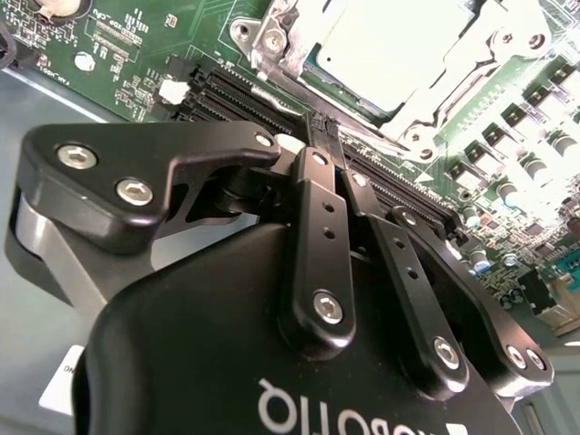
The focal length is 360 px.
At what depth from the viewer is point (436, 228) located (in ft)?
0.607

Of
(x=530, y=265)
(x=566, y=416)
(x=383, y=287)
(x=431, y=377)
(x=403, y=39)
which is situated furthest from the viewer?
(x=530, y=265)

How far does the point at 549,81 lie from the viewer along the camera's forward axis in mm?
141

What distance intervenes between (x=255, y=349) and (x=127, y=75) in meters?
0.141

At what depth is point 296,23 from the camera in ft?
0.428

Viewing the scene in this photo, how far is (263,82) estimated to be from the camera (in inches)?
5.97

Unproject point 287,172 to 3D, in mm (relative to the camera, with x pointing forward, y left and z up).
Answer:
(121, 1, 15)

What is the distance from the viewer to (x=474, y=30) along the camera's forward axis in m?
0.127

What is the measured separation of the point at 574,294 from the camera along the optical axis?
0.631 feet

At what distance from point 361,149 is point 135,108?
105mm

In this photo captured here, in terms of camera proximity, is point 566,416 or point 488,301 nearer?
point 488,301

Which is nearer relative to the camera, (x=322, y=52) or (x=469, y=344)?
(x=469, y=344)

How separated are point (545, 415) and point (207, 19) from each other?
21.7 cm

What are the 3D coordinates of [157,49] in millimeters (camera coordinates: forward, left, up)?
(148, 55, 69)

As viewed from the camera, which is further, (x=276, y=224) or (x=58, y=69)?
(x=58, y=69)

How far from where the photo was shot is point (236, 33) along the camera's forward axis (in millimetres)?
141

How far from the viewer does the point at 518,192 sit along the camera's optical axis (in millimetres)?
165

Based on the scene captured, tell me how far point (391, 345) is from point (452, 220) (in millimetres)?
118

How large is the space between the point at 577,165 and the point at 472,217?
0.049m

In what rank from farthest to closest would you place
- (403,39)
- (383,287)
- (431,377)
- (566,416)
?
(566,416) → (403,39) → (383,287) → (431,377)

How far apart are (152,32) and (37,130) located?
0.091m

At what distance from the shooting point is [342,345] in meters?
0.067

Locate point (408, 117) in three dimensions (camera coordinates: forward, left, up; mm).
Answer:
(149, -49, 41)
